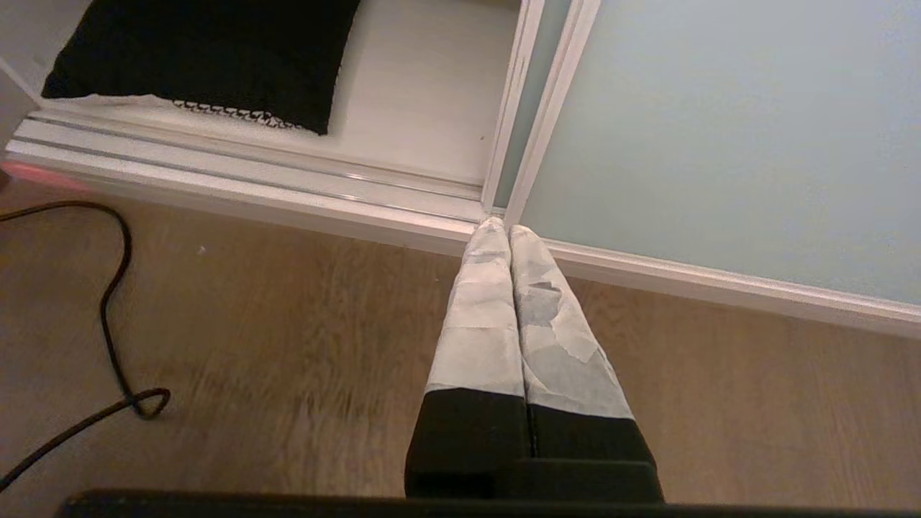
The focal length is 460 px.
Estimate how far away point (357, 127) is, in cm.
77.7
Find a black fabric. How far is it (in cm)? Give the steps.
Pixel: (245, 55)
Edges: (75, 31), (338, 67)
Span in the image = sqrt((338 - 75)^2 + (67 - 31)^2) = 265 px
True span: about 40.4 cm
Distance = focal length * true span / span in the image = 460 * 40.4 / 265 = 70.1 cm
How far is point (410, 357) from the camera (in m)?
0.712
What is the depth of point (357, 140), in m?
0.768
